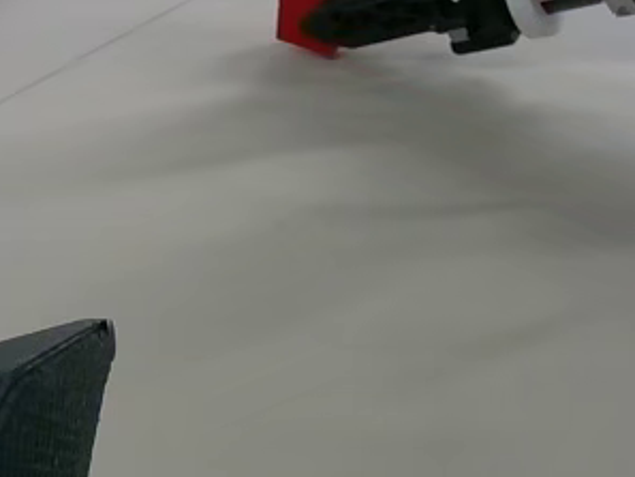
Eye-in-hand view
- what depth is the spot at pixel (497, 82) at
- It's 40.5cm away.
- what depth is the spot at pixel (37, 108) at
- It's 41.8cm away.
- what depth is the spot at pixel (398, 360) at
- It's 24.7cm away.
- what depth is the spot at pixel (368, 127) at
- It's 37.4cm away.
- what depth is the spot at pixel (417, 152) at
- It's 35.2cm away.
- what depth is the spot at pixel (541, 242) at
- It's 29.5cm away.
